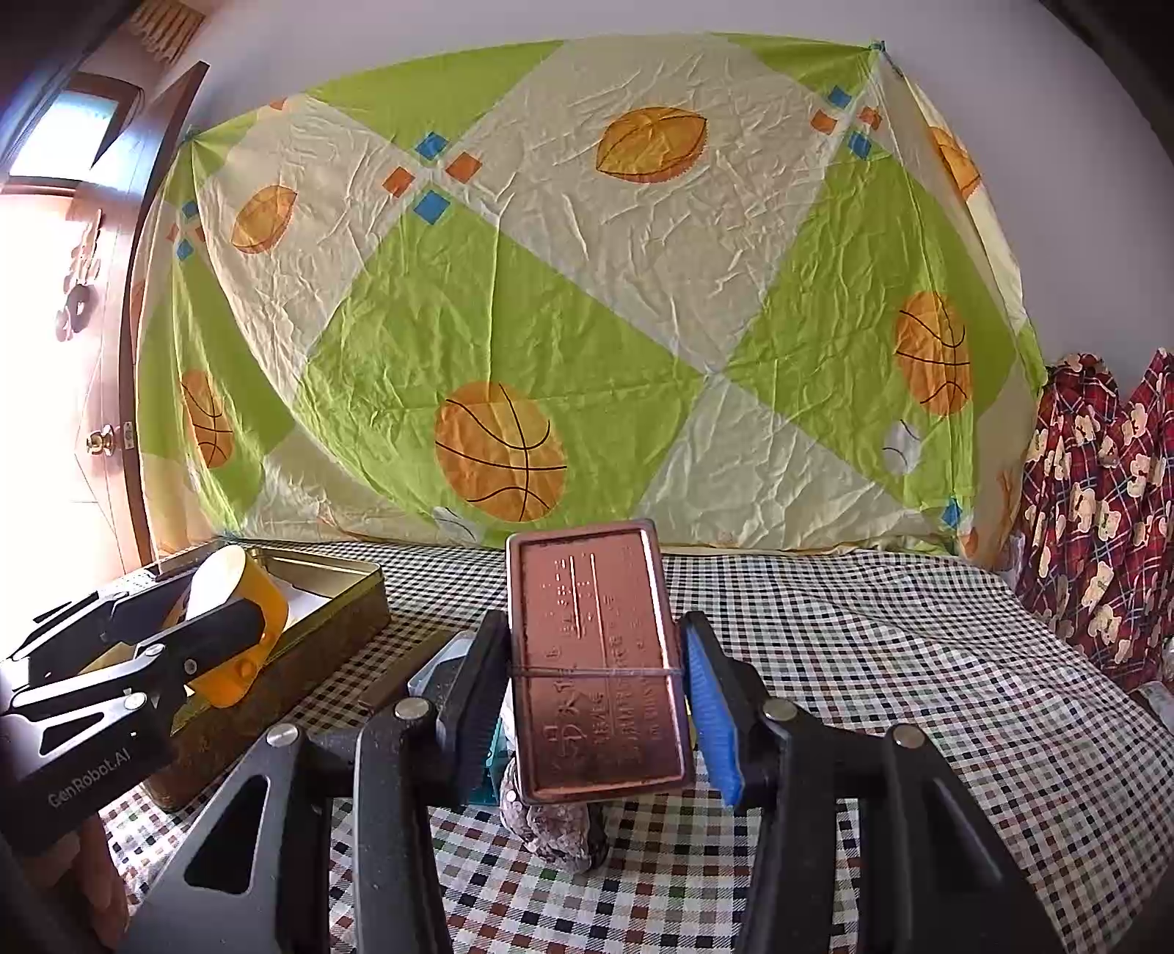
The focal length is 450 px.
Prompt: Does the checkered cloth at pixel (874, 641) need to be pushed right or left to be horizontally centred in the photo?
Response: Left

Prompt: left or right: which way does the checkered cloth at pixel (874, 641) go to reach the copper tin at pixel (596, 647)?
Response: Left

Prompt: If the gripper picked up the copper tin at pixel (596, 647), would it bring it closer to the camera or farther from the camera to place it at the checkered cloth at pixel (874, 641)?
Response: Farther

Prompt: Is the 100 mm finger gap wide enough to fit the copper tin at pixel (596, 647)?
Response: Yep

